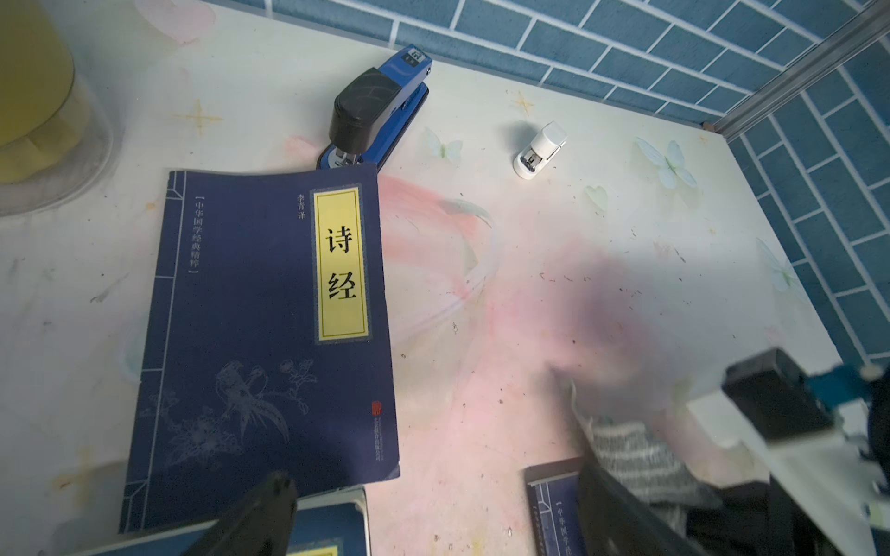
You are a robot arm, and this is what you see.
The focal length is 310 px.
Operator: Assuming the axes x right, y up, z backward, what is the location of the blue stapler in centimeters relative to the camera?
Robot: -3.8, 12.0, -20.6
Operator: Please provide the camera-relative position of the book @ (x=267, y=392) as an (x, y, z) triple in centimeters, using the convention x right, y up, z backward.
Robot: -9.3, -5.0, -17.3
